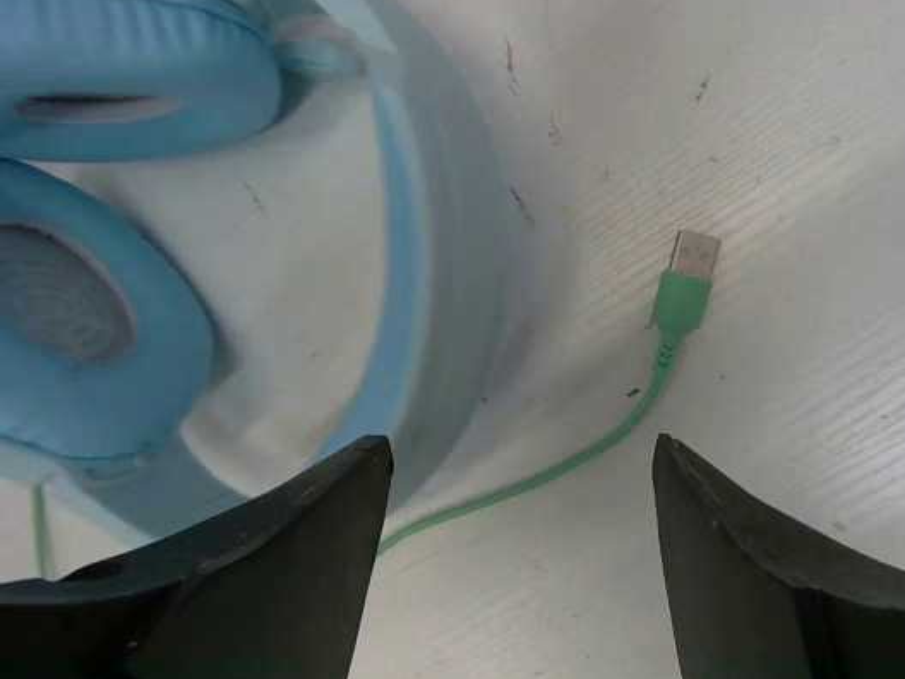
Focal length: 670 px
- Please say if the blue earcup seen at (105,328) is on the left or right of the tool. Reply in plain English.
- Aligning the TCP with the blue earcup seen at (105,328) requires a shift to the left.
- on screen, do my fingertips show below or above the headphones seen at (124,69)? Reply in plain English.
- In the image, the fingertips are below the headphones seen at (124,69).
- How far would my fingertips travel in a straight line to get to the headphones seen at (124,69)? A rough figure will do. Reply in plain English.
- The headphones seen at (124,69) lies roughly 13 centimetres from the fingertips.
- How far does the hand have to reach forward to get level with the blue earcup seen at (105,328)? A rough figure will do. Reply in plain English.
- In the pointing direction, the distance still to close between the jaws and the blue earcup seen at (105,328) is 7 centimetres.
